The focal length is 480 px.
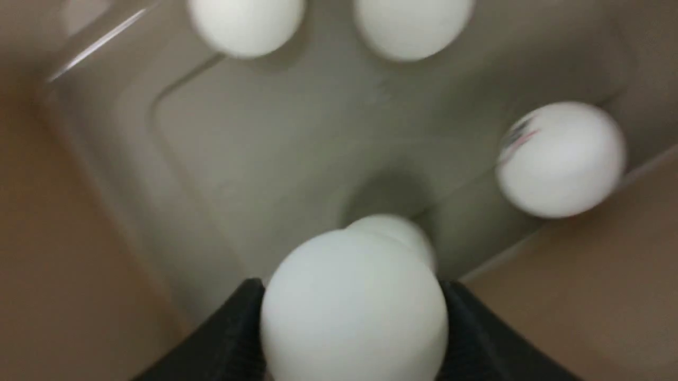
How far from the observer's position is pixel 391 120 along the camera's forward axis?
19.6 cm

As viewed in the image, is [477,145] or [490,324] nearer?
[490,324]

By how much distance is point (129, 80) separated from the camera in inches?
8.06

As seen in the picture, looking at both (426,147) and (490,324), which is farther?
(426,147)

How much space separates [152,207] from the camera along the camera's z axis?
0.208 meters

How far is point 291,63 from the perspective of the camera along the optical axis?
0.198m

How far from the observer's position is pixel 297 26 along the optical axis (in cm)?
19.6

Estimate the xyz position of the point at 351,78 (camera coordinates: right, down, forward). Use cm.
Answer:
(0.4, -4.9, 19.6)

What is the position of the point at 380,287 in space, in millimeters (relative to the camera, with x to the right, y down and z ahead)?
(8, 18, 95)

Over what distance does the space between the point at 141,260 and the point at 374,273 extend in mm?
146

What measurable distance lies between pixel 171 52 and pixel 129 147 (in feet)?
0.146

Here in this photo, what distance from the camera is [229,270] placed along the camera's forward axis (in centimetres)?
20.7

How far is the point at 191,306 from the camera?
0.209 meters

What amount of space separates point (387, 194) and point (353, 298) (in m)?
0.106

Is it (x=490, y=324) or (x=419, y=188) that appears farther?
(x=419, y=188)

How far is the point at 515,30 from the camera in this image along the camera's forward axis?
18.9cm

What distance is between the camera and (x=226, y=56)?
201 mm

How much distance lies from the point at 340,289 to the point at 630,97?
155 millimetres

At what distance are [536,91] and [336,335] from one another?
0.141 meters

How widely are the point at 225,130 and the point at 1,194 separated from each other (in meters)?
0.082

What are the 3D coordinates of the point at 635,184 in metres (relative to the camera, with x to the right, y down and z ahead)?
(0.117, -0.005, 0.192)
